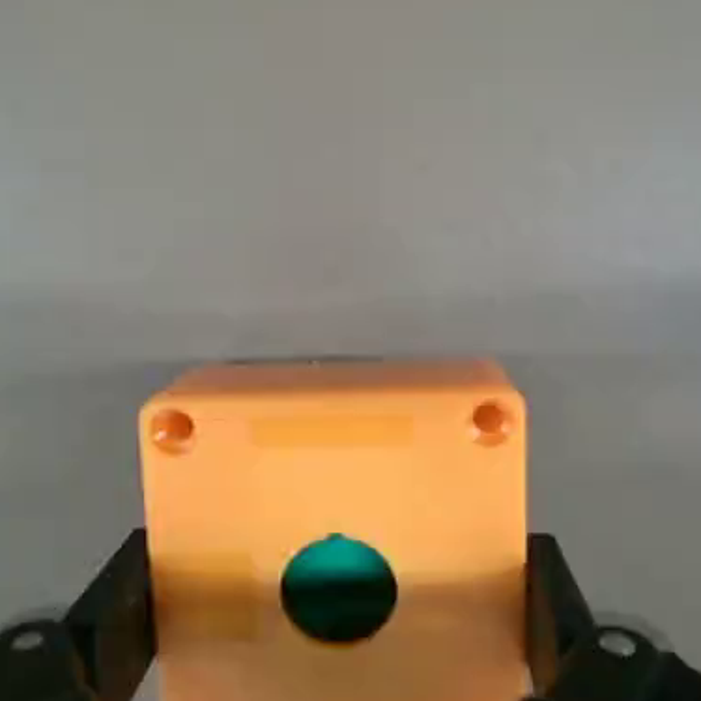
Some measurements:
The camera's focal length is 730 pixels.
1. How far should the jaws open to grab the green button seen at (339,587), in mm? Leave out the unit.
22
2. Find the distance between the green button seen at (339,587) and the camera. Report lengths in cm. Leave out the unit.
13.7
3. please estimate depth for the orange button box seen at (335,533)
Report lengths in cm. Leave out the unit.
13.4
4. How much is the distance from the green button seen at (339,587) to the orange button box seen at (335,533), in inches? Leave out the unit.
0.5
